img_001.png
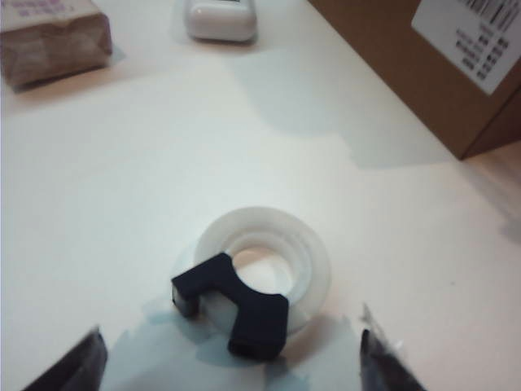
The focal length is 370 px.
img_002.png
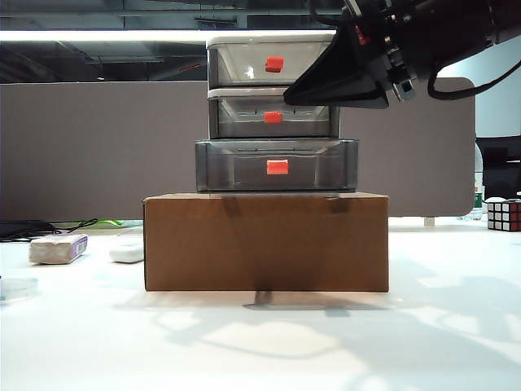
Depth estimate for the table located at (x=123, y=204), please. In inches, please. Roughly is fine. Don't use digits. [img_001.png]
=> Six inches
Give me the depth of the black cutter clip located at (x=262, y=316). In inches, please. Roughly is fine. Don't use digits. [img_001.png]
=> Five inches
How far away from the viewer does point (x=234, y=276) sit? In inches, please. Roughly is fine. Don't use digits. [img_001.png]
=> Five inches
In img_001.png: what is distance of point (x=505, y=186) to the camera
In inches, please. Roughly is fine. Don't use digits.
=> Seven inches
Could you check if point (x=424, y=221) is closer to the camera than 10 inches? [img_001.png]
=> Yes
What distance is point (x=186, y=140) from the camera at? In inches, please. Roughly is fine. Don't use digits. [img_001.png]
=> Seven inches
